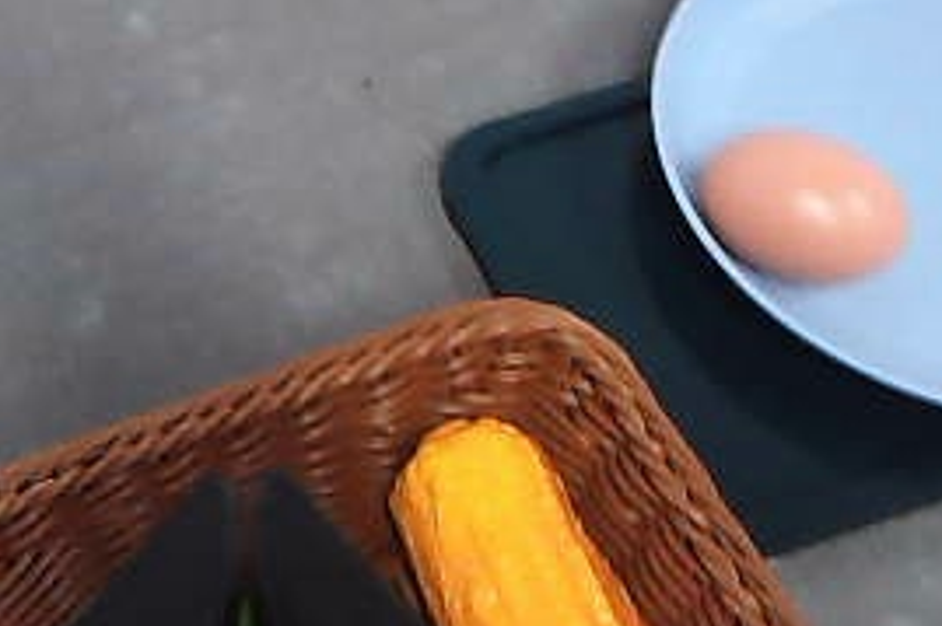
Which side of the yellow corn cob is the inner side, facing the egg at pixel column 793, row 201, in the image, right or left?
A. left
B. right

B.

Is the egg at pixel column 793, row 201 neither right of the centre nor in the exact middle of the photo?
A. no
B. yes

A.

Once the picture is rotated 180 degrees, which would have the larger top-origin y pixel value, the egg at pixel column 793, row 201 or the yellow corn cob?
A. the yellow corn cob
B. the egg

B.

